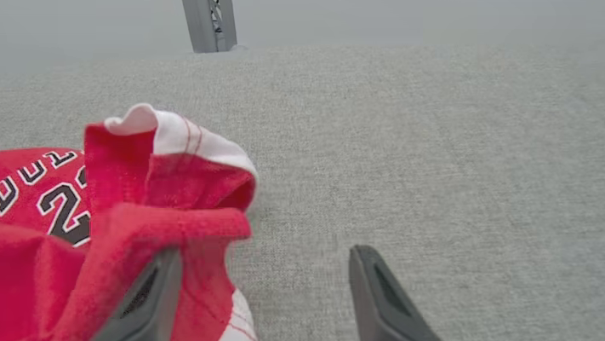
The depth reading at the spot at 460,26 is 64.0 cm.
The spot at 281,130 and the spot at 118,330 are 17.1 cm apart.
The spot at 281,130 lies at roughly 23.4 cm from the camera.
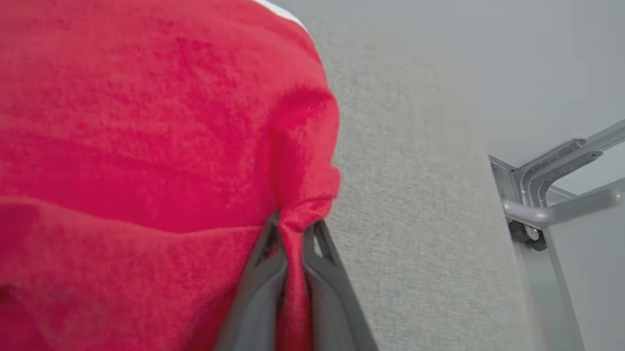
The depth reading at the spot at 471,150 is 26.4 cm.
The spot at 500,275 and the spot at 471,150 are 10.5 cm apart.
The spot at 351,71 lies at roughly 23.8 cm from the camera.
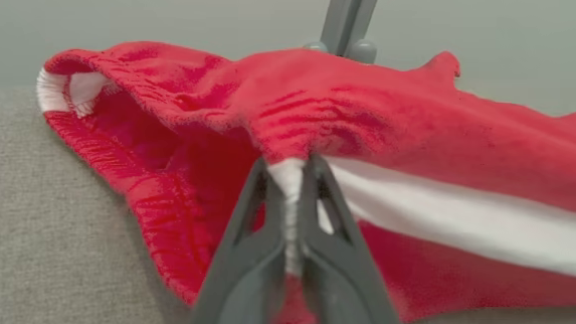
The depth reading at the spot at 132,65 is 20.0 cm.
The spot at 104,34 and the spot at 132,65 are 36.0 cm apart.
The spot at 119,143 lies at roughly 20.3 cm from the camera.
